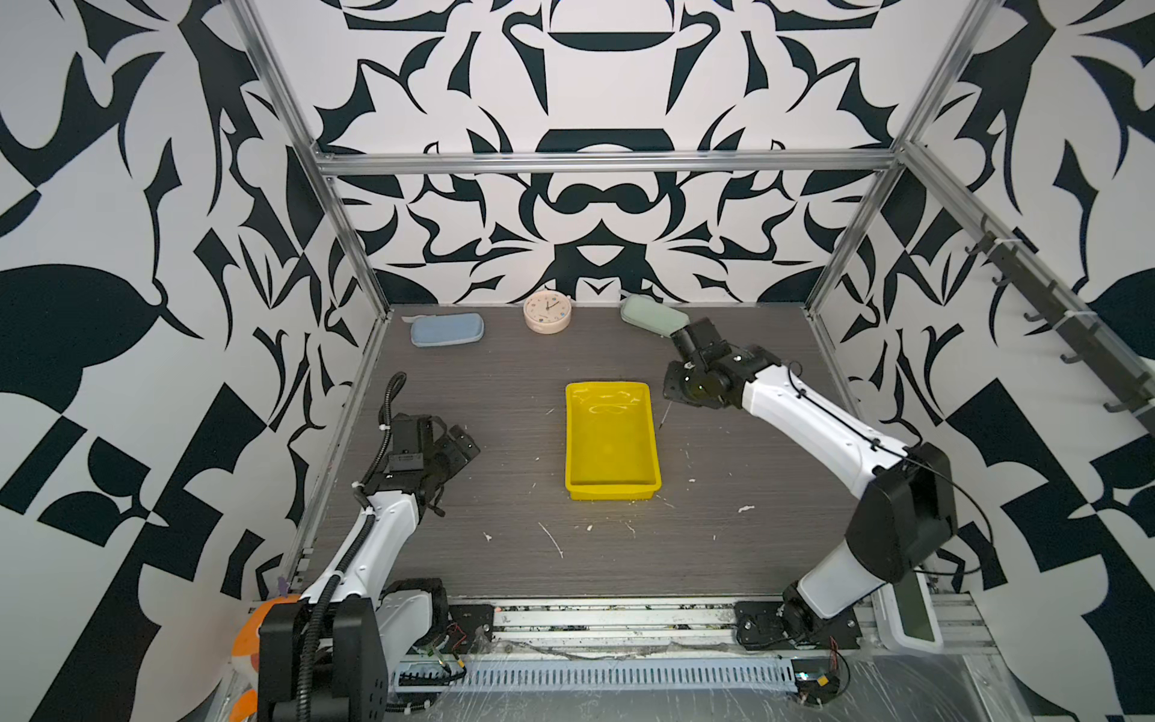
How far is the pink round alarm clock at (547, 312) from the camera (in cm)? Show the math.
Endpoints: (523, 312), (571, 312)
Actual size ≈ 12.5 cm
Size in the image = 571 - 523 = 48 px
Focal length ≈ 460 px
Distance = focal length * actual size / size in the image = 460 * 12.5 / 48 = 119.8 cm
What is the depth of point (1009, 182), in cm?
71.5
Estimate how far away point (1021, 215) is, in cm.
69.9
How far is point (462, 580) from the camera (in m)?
0.811
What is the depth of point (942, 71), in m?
0.813
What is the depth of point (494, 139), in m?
0.933
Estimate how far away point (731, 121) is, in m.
0.911
